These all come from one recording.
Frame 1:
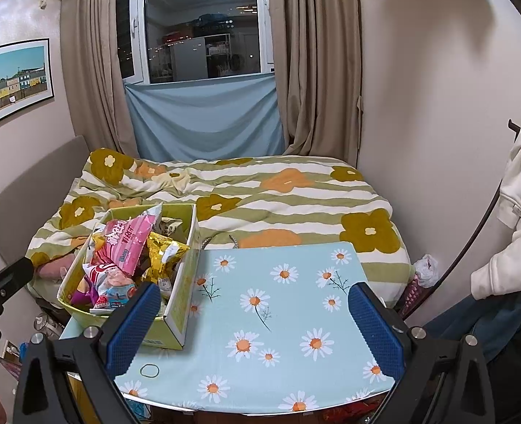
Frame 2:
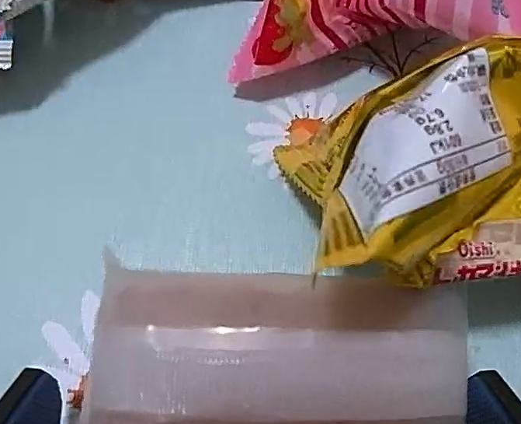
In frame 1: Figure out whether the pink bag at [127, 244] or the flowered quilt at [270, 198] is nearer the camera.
The pink bag sits closer.
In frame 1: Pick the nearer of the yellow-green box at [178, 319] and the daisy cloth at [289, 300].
It looks like the yellow-green box is nearer.
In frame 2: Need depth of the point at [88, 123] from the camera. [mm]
Maybe 153 mm.
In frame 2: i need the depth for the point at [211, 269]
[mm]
Close to 125 mm.
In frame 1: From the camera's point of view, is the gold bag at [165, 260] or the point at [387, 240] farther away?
The point at [387, 240].
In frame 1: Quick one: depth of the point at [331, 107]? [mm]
The camera is 1359 mm from the point at [331, 107].
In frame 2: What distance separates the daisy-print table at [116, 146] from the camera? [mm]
147 mm.
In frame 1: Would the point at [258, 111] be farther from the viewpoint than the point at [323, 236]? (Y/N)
Y
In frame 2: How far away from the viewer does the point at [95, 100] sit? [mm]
The point at [95, 100] sits about 157 mm away.
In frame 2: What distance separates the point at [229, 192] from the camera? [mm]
I'd say 137 mm.
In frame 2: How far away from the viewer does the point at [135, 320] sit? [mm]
Close to 104 mm.
